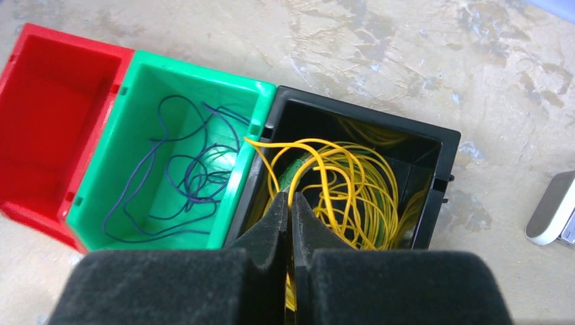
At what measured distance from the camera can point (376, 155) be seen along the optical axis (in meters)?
0.24

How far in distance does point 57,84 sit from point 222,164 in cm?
18.2

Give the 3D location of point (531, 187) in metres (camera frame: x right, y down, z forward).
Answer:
(0.192, 0.017, 0.234)

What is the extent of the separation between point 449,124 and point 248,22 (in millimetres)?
222

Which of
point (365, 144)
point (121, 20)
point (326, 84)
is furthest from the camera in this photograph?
point (121, 20)

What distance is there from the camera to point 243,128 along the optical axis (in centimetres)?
27.9

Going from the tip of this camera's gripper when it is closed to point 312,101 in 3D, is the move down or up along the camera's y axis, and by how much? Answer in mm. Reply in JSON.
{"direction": "up", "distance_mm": 59}

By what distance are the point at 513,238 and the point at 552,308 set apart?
0.05m

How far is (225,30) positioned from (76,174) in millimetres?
197

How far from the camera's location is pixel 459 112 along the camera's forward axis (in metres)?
0.25

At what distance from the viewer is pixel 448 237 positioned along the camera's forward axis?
23.9 cm

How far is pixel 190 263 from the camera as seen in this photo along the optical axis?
1.32 inches

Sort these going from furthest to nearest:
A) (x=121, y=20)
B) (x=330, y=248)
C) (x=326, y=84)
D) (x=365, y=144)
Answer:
(x=121, y=20)
(x=326, y=84)
(x=365, y=144)
(x=330, y=248)

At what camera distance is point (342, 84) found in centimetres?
27.6

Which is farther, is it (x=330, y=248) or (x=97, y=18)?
(x=97, y=18)

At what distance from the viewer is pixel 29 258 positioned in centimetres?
30.8

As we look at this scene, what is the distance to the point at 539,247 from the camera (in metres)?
0.23

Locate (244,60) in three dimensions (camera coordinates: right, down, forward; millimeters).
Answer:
(-50, -109, 300)

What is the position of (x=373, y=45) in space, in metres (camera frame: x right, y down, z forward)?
(0.076, -0.115, 0.277)

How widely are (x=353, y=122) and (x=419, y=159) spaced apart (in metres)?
0.07

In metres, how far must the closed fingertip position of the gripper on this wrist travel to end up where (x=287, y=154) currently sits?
0.07

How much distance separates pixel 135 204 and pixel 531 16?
1.270 ft

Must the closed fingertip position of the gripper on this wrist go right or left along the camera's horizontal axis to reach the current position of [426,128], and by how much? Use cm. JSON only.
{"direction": "right", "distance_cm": 8.3}

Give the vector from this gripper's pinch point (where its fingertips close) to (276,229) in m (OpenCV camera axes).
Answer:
(-0.004, 0.005, -0.056)

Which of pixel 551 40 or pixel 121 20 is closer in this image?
pixel 551 40

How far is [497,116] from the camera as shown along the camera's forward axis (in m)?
0.25

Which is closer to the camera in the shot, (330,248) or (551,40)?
(330,248)
